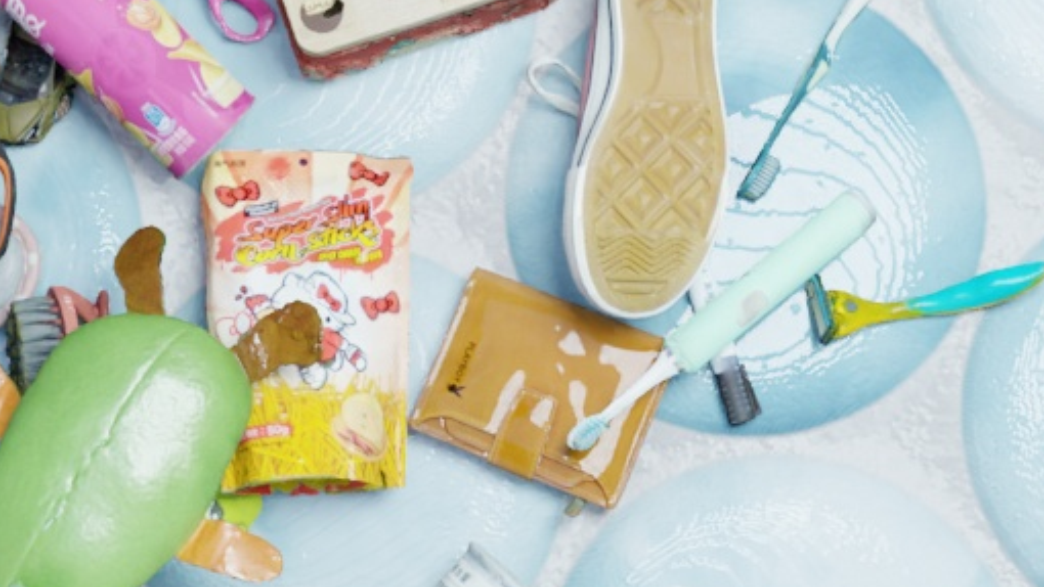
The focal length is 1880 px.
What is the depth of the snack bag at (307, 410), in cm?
110.3
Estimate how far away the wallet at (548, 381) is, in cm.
109.4
